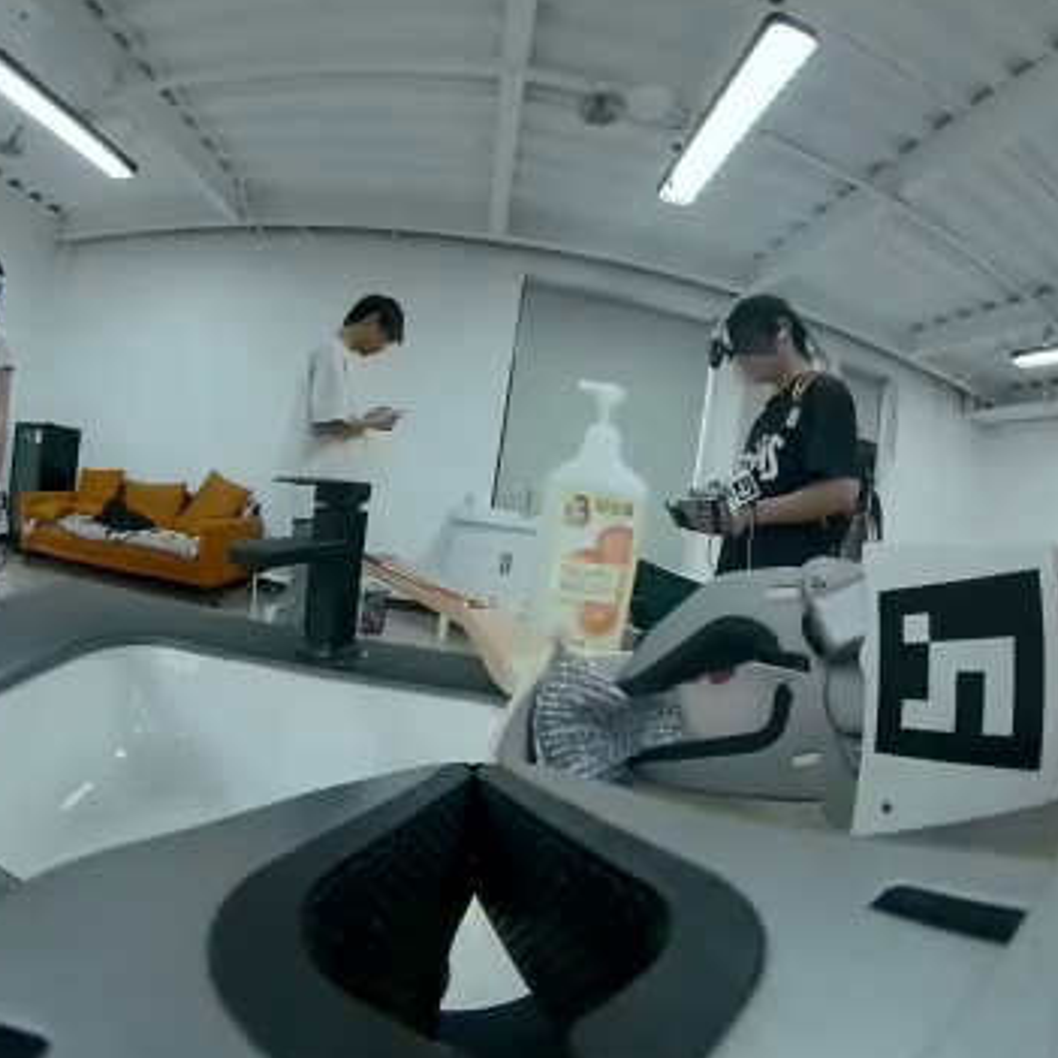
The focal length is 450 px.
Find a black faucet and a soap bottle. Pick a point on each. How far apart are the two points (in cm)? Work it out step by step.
Black faucet: pixel (330, 547), depth ≈ 41.3 cm
Soap bottle: pixel (592, 498), depth ≈ 40.4 cm
Offset across the image ≈ 24.5 cm
Depth offset = 41.3 − 40.4 = 0.9 cm
Straight-line distance = √(offset across the image² + depth offset²) = √(24.5² + 0.9²) = 24.5 cm
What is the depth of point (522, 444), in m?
3.224
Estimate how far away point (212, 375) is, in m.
2.991
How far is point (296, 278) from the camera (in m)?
2.930
